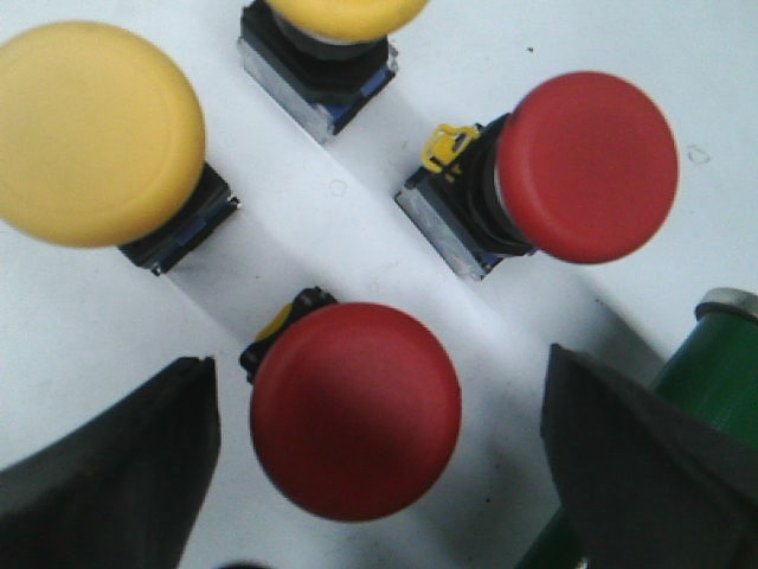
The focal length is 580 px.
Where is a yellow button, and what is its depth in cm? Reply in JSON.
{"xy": [96, 134], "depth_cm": 9.7}
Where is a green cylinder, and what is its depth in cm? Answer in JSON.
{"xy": [711, 379], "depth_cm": 12.8}
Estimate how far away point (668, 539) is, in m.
0.075
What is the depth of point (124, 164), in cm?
9.8
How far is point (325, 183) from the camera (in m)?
0.181
